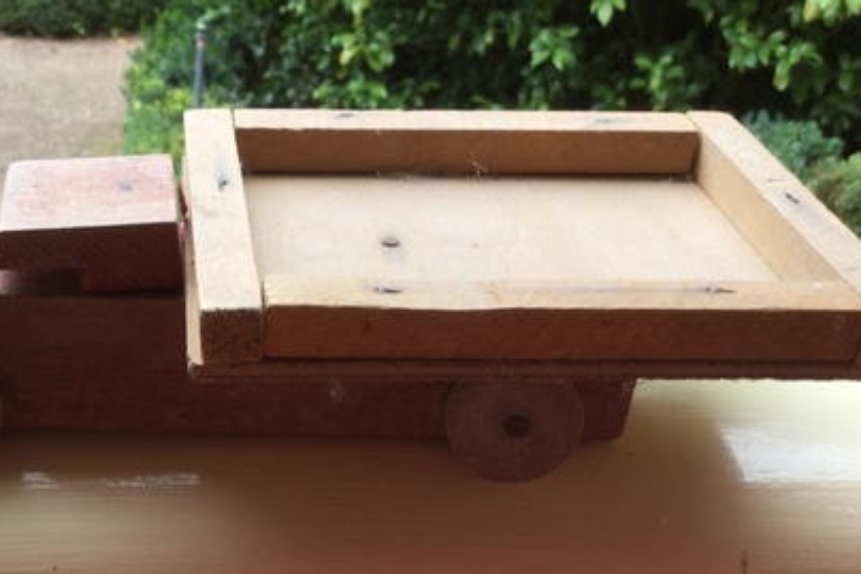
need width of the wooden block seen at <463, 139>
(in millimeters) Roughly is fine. 18 mm
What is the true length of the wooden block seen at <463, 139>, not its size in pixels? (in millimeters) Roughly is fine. 149 mm
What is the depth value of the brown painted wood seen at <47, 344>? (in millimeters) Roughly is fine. 590 mm
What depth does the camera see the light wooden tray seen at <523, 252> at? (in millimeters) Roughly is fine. 585 mm
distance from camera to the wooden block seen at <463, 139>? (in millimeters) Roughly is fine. 627 mm
